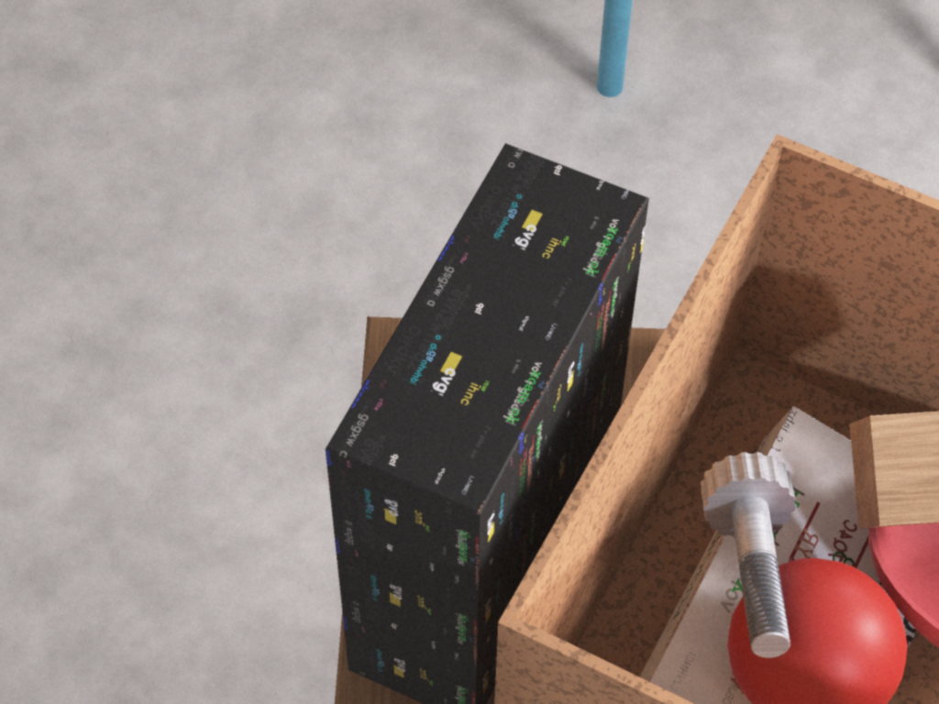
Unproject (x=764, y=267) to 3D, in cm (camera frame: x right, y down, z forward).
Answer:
(13.7, -3.9, 96.8)

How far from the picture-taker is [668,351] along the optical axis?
843mm

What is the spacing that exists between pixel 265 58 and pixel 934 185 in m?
0.707

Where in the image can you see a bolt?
[751, 517]

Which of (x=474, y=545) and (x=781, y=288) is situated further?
(x=781, y=288)

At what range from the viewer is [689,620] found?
0.893 metres

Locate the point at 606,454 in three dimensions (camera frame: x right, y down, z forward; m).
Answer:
(0.054, 0.040, 0.812)

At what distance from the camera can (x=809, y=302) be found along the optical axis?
3.190ft

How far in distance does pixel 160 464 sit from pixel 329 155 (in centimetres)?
38.9

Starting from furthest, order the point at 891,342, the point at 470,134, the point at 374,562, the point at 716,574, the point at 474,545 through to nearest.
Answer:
the point at 470,134, the point at 891,342, the point at 716,574, the point at 374,562, the point at 474,545

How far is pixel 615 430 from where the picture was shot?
0.818 meters

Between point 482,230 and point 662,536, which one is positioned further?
point 662,536

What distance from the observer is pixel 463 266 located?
0.815 metres

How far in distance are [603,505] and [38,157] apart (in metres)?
1.390

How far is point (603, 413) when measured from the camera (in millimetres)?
935

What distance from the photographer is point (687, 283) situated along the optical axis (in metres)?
2.050

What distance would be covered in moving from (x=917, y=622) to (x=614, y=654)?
0.491ft

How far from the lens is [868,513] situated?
2.860 feet
